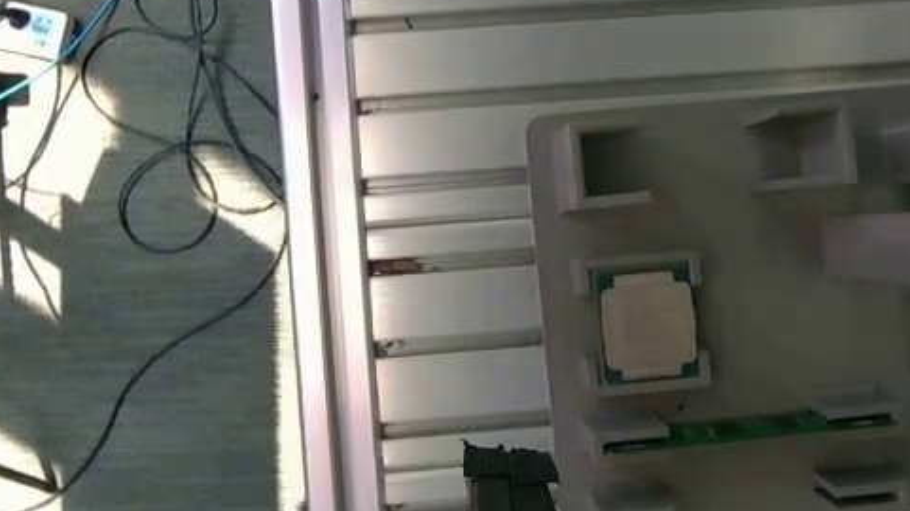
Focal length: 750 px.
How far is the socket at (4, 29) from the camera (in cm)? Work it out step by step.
Physical size ≈ 7.7 cm
Edge pixels: (0, 50), (10, 2)
Size in the image = √((10 − 0)² + (50 − 2)²) = 49 px
Depth = focal length × physical size / size in the image = 750 × 7.7 / 49 = 117.9 cm
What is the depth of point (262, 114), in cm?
119.0
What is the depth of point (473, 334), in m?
0.367
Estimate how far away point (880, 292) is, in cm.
36.6
